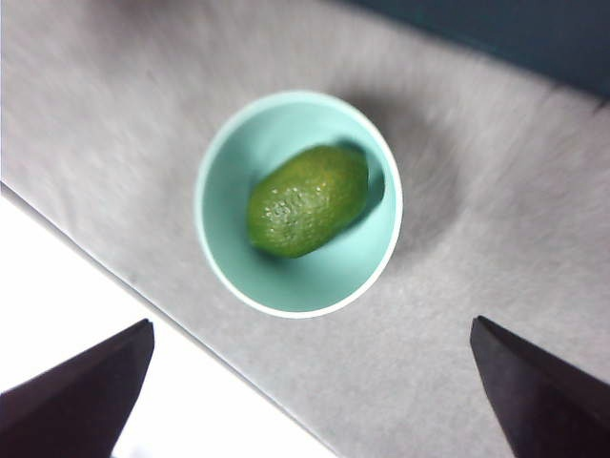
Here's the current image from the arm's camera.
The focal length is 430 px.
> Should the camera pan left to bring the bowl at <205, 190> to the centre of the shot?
Yes
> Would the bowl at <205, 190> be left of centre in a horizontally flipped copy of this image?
No
